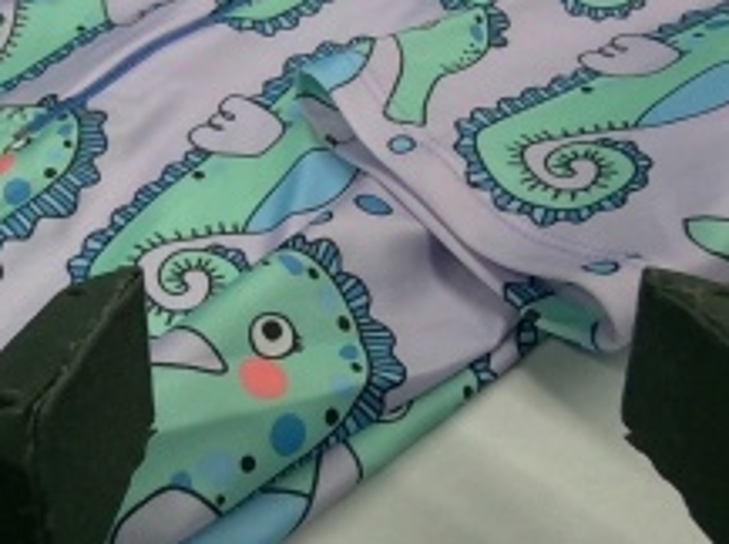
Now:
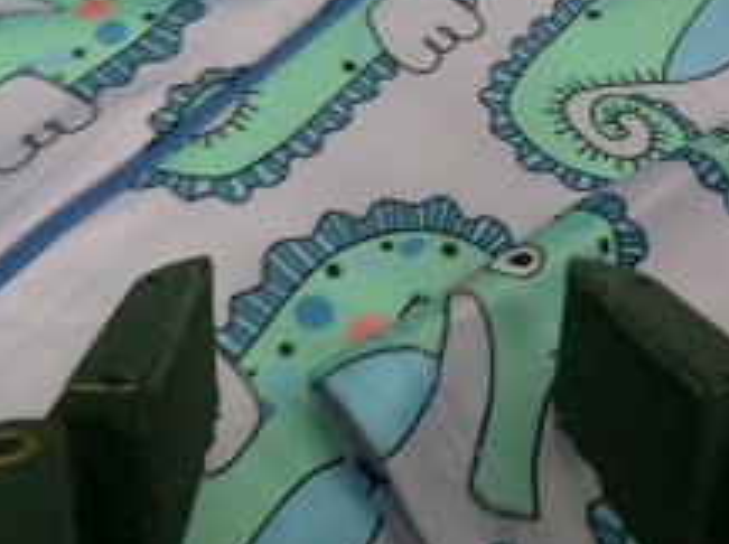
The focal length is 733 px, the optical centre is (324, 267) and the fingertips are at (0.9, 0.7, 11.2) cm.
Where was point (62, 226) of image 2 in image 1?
[162, 44]
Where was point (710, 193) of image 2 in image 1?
[554, 1]
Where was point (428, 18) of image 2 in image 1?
out of view
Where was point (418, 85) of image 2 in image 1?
out of view
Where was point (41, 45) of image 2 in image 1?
out of view
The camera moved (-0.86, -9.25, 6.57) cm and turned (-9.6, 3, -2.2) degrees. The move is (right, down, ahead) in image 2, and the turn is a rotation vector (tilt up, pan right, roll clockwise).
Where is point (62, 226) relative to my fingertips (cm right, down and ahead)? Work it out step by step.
Same point in image 1: (162, 44)
Lens distortion: small
Corrected for the turn = (162, 44) rotated by (9.6, -3, 2.2) degrees = (120, -111)
Shift in y = -111 - 226 = -337 px
Pixels from centre = -111 - 267 = -378 px
Depth = (focal length * move down - pixels from centre * move ahead) / shift = (733 * (-9.25) - (-378) * 6.57) / (-337) = (-6780.25 - (-2483.46)) / (-337) = -4296.79 / (-337) = 12.8 cm
Right of the camera = (x - centre x) * depth / focal length = (62 - 324) * 12.8 / 733 = -4.6 cm
Down from the camera = (y - centre y) * depth / focal length = (226 - 267) * 12.8 / 733 = -0.7 cm
From the fingertips = (right, down, depth) - fingertips = (-4.6, -0.7, 12.8) - (0.9, 0.7, 11.2) = (-5.5, -1.4, 1.6) cm
Is that point where the fingertips would close? no
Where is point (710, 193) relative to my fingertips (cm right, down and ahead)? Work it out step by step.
Same point in image 1: (554, 1)
Lens distortion: small
Corrected for the turn = (554, 1) rotated by (9.6, -3, 2.2) degrees = (542, -133)
Shift in y = -133 - 193 = -326 px
Pixels from centre = -133 - 267 = -400 px
Depth = (focal length * move down - pixels from centre * move ahead) / shift = (733 * (-9.25) - (-400) * 6.57) / (-326) = (-6780.25 - (-2628)) / (-326) = -4152.25 / (-326) = 12.7 cm
Right of the camera = (x - centre x) * depth / focal length = (710 - 324) * 12.7 / 733 = 6.7 cm
Down from the camera = (y - centre y) * depth / focal length = (193 - 267) * 12.7 / 733 = -1.3 cm
From the fingertips = (right, down, depth) - fingertips = (6.7, -1.3, 12.7) - (0.9, 0.7, 11.2) = (5.8, -2.0, 1.5) cm
Is that point where the fingertips would close? no
